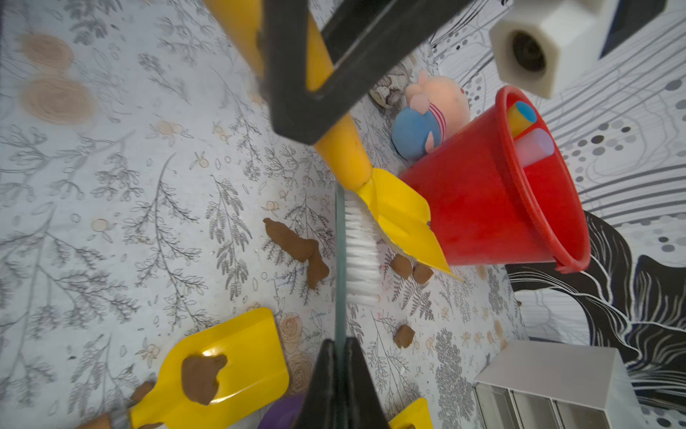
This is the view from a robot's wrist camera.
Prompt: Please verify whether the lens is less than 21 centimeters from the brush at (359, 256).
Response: Yep

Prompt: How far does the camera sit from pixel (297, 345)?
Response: 24.0 centimeters

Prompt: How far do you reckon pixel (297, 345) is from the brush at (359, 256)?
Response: 17.3 centimeters

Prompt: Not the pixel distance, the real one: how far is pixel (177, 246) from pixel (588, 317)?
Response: 71.8 centimeters

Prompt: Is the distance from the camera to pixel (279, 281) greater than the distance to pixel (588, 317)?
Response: Nope

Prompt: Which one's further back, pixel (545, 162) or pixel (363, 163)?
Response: Pixel (545, 162)

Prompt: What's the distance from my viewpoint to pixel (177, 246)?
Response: 20.4 centimeters

